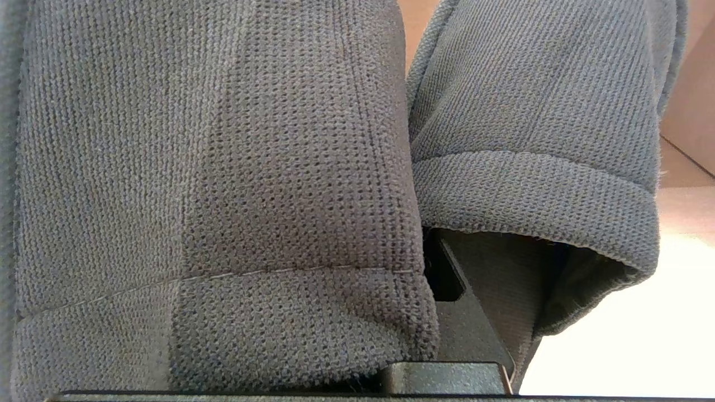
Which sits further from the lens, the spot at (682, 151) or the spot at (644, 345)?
spot at (682, 151)
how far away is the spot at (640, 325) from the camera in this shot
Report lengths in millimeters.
814
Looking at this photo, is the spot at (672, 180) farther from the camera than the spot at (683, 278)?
Yes.
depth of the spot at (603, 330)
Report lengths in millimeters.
804
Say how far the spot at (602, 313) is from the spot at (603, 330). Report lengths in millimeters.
44
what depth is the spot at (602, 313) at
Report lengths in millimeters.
833
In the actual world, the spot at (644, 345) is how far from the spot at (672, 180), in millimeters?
701
